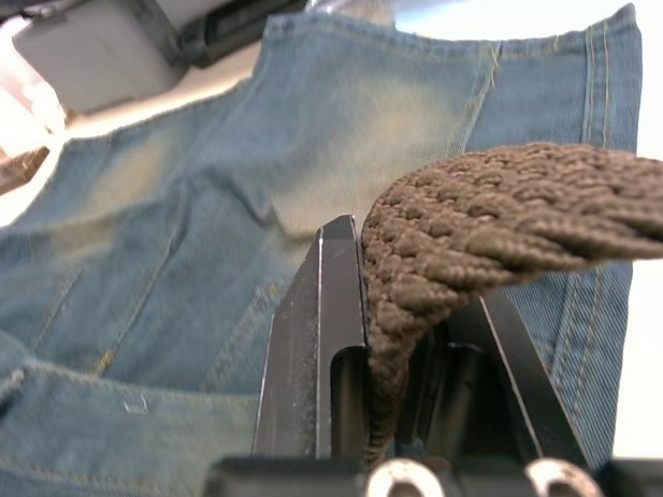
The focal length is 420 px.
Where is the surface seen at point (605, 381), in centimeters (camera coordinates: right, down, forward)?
(9.9, 4.8, 15.1)

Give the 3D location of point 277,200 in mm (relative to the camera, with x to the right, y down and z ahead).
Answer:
(-34, -31, 268)

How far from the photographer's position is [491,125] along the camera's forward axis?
0.822 ft

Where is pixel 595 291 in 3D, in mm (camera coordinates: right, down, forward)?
(106, 17, 167)

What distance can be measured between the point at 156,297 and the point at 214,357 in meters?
0.068

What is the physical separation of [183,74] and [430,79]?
36.1 cm

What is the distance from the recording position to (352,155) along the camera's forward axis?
0.278 m

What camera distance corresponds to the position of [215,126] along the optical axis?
359 mm

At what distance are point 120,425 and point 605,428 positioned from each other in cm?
20.4

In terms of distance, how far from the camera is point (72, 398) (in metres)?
0.221

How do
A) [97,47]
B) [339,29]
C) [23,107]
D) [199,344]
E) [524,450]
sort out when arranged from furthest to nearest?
[23,107] → [97,47] → [339,29] → [199,344] → [524,450]

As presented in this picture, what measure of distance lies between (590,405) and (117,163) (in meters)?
0.428

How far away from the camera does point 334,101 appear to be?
0.309 meters

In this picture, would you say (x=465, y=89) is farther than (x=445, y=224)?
Yes

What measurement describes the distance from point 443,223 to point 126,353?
231 millimetres

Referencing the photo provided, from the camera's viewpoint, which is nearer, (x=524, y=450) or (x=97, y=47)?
(x=524, y=450)

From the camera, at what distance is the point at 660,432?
0.140 meters

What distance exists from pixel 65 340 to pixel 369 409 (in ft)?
0.869

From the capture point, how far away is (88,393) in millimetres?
222

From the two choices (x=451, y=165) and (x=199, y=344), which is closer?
(x=451, y=165)

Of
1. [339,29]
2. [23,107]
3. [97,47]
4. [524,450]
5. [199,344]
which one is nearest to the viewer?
[524,450]

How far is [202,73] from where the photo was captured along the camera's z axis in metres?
0.518

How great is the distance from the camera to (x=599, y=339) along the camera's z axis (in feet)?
0.523
